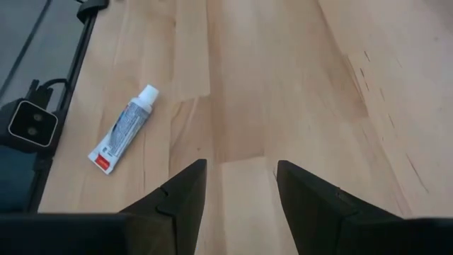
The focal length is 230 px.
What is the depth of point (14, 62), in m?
1.964
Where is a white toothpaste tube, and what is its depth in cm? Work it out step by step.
Pixel: (104, 156)
Endpoints: (98, 165), (156, 89)
Apparent size = √((156 - 98)² + (165 - 89)²) = 96 px
Physical size ≈ 10.0 cm
Depth = focal length × physical size / apparent size = 230 × 10.0 / 96 = 24.0 cm
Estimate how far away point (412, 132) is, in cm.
18.0
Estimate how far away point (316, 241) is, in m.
0.070
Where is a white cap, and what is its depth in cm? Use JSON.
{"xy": [148, 95], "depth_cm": 24.9}
